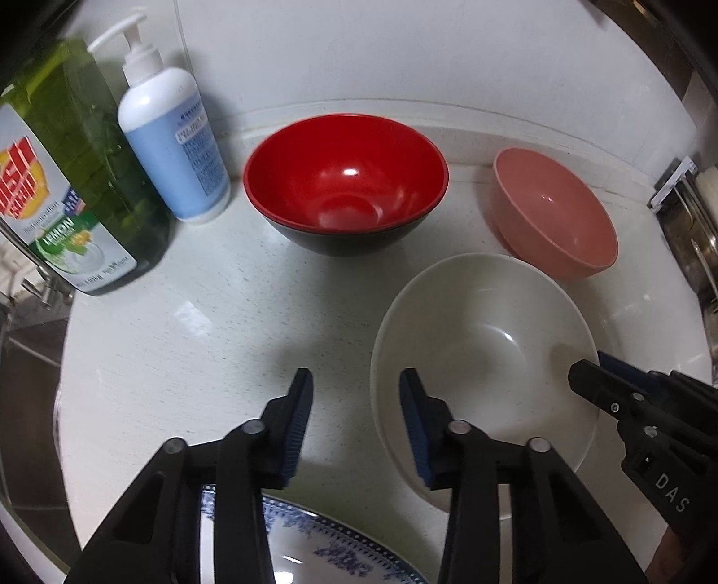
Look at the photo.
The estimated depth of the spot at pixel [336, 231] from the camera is 0.113m.
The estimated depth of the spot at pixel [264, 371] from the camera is 0.147m.
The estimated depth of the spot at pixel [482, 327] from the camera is 0.155m.
